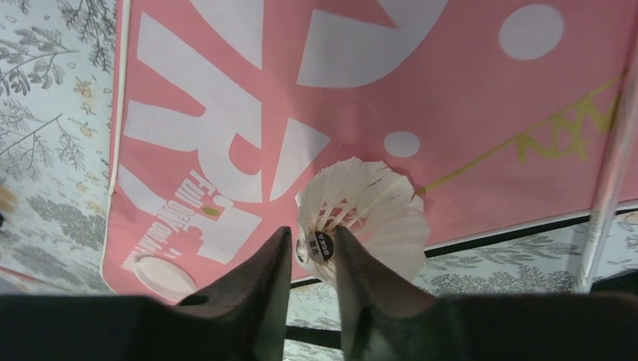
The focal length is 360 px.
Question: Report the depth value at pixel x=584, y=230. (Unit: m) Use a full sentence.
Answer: The camera sees pixel x=584, y=230 at a depth of 0.173 m.

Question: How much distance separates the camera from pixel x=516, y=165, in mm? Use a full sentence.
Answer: Along the camera's viewing axis, pixel x=516, y=165 is 146 mm out.

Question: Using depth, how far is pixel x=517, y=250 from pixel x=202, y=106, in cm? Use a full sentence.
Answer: Measured point to point, pixel x=517, y=250 and pixel x=202, y=106 are 18.5 cm apart.

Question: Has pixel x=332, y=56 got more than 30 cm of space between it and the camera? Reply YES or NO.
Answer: NO

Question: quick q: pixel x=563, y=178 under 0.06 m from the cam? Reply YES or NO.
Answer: NO

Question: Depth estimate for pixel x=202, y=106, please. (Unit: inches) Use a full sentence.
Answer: In camera coordinates, pixel x=202, y=106 has a depth of 6.9 in.

